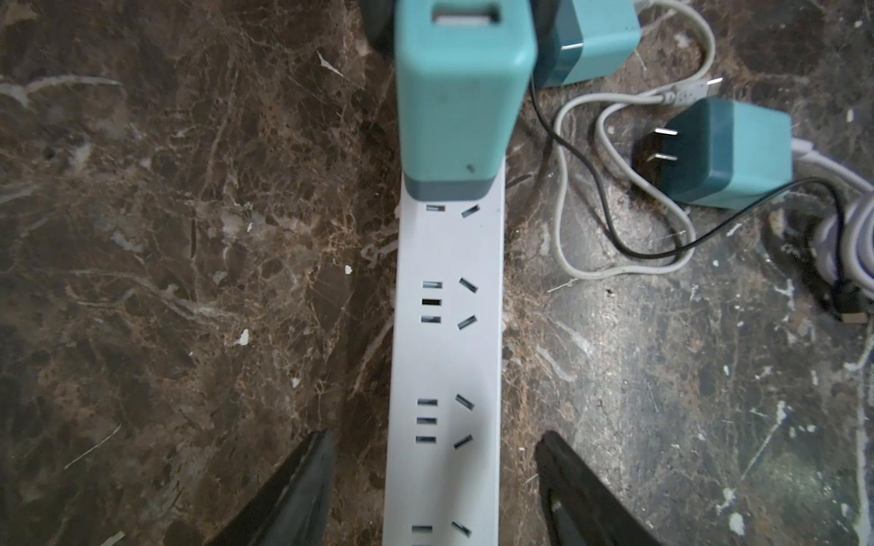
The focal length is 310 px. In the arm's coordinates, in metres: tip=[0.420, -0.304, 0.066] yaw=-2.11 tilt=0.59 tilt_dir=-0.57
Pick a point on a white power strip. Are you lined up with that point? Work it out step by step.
White power strip: at (444, 410)
Spot straight below the gripper: (432, 421)
Offset right in the image ≈ 0.005 m
Offset up in the image ≈ 0.003 m
Image right, in the arm's axes = (cos(yaw), sin(yaw)) = (cos(-2.11), sin(-2.11)) = (-0.513, -0.858)
Image up, in the arm's axes = (-sin(yaw), cos(yaw)) = (0.858, -0.513)
Move = offset right · image right + offset up · image up = 0.005 · (-0.513, -0.858) + 0.003 · (0.858, -0.513) = (0.000, -0.006) m
Goal = tip + move = (0.420, -0.304) + (0.000, -0.006) = (0.420, -0.310) m
Distance to move = √(0.000² + (-0.006)²) = 0.006 m
Lined up (within 0.02 m)? 0.006 < 0.02, so yes
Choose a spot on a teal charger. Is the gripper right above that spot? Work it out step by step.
Teal charger: at (465, 44)
Spot straight below the gripper: (432, 421)
Offset right in the image ≈ 0.005 m
Offset up in the image ≈ 0.081 m
Image right, in the arm's axes = (cos(yaw), sin(yaw)) = (cos(-2.11), sin(-2.11)) = (-0.513, -0.858)
Image up, in the arm's axes = (-sin(yaw), cos(yaw)) = (0.858, -0.513)
Move = offset right · image right + offset up · image up = 0.005 · (-0.513, -0.858) + 0.081 · (0.858, -0.513) = (0.067, -0.046) m
Goal = tip + move = (0.420, -0.304) + (0.067, -0.046) = (0.487, -0.350) m
Distance to move = √(0.067² + (-0.046)²) = 0.081 m
Lined up (within 0.02 m)? 0.081 ≥ 0.02, so no
